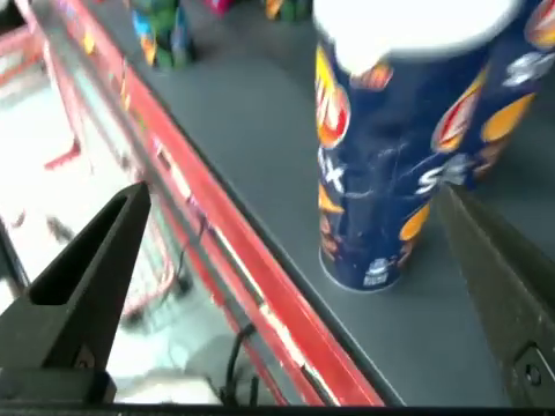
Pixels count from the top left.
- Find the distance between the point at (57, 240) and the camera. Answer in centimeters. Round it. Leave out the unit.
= 135
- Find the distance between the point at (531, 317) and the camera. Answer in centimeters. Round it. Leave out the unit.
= 8
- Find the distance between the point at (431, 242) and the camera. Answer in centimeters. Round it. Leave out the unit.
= 30
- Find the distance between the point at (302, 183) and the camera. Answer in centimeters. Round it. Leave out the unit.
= 36
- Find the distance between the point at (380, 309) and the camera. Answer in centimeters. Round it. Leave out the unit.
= 27
